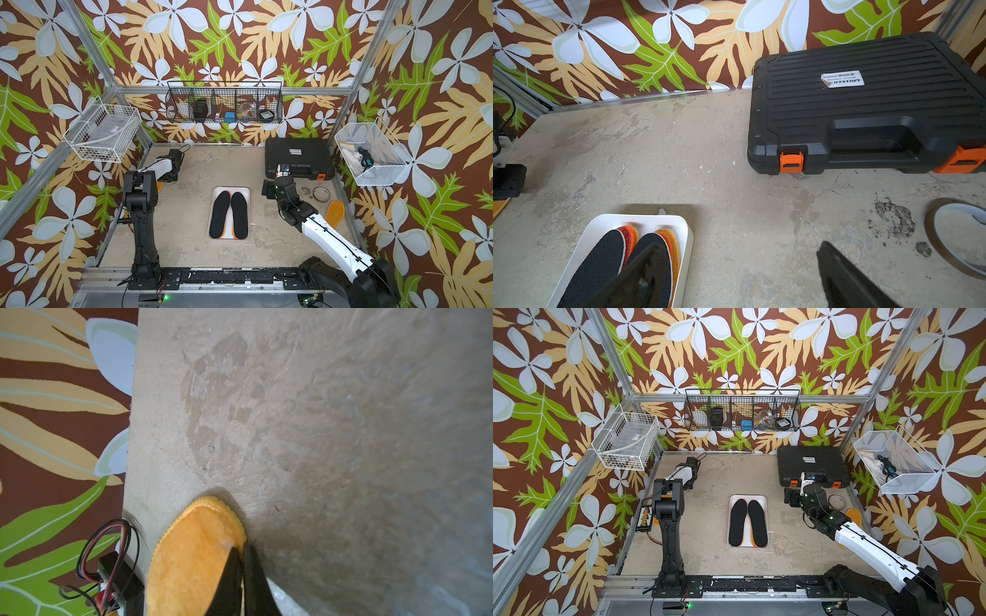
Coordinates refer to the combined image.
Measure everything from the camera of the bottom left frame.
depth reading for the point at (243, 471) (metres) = 0.096
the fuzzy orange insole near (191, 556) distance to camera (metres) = 0.111
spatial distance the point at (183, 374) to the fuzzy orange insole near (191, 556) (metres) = 0.112
